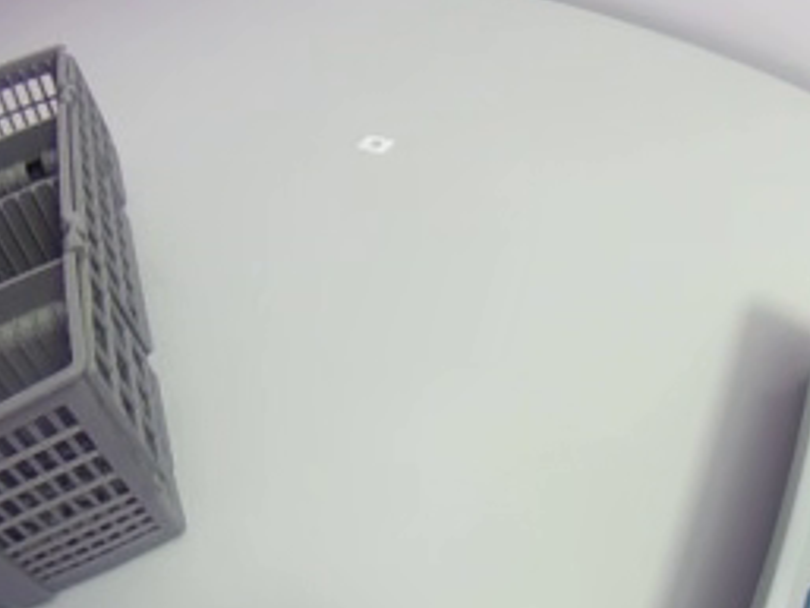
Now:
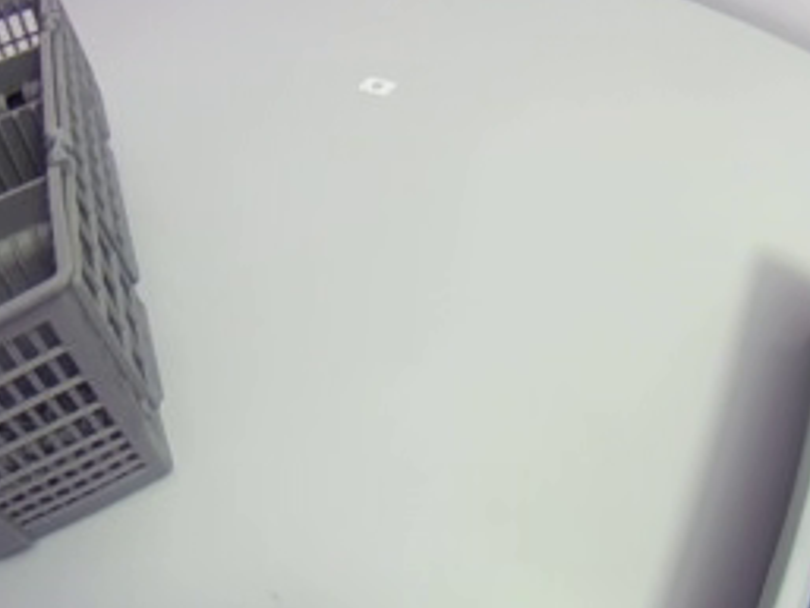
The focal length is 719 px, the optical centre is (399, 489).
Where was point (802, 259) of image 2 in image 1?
[789, 304]
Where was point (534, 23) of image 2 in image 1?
[529, 72]
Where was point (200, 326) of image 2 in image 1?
[210, 385]
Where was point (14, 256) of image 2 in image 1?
[34, 332]
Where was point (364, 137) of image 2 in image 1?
[364, 194]
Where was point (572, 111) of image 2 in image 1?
[565, 163]
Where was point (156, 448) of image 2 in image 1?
[168, 512]
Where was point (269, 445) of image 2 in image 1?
[276, 501]
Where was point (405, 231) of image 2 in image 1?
[404, 290]
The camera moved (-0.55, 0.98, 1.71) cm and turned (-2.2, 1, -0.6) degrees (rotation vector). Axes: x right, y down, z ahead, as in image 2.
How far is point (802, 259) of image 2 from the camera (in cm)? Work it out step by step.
Same point in image 1: (789, 304)
Lens distortion: too large to triangulate
Depth: about 31.7 cm
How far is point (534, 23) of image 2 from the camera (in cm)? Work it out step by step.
Same point in image 1: (529, 72)
Lens distortion: too large to triangulate
Depth: about 40.3 cm
